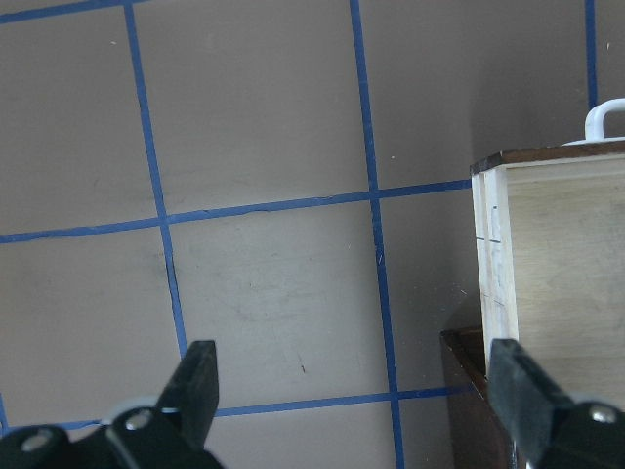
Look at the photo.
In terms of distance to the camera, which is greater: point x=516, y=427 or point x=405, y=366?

Point x=405, y=366

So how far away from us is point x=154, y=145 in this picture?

50.2 cm

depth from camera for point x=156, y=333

53.1 cm

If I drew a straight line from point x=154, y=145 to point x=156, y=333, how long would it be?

21.6 cm

